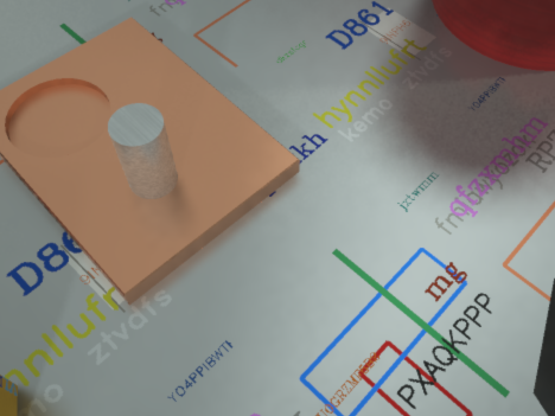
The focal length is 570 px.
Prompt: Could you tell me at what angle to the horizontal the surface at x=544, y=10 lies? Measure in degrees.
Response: 81

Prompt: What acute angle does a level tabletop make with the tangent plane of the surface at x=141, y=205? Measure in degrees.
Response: 1

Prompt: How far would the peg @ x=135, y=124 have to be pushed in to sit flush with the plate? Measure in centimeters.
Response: 3.1

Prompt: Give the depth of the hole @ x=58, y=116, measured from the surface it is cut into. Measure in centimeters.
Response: 0.3

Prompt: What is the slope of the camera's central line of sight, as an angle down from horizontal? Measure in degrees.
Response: 59

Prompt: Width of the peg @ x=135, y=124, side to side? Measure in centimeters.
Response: 1.7

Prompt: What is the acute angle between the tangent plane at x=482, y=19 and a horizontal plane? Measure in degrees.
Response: 79

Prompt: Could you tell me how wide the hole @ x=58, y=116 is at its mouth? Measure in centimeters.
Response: 4.0

